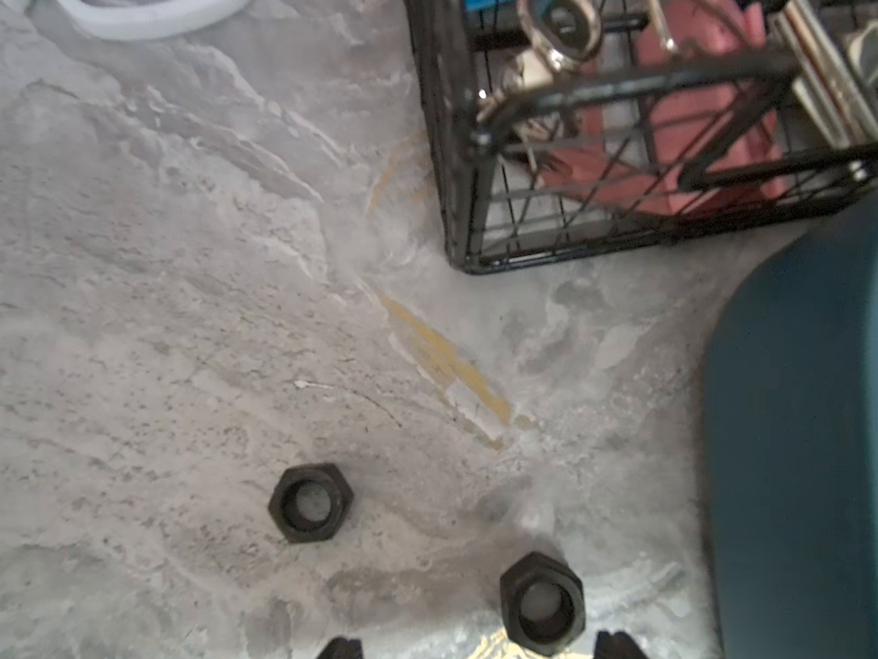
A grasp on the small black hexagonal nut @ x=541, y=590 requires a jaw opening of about 2.1 cm.
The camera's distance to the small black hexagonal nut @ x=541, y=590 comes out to 12.4 cm.
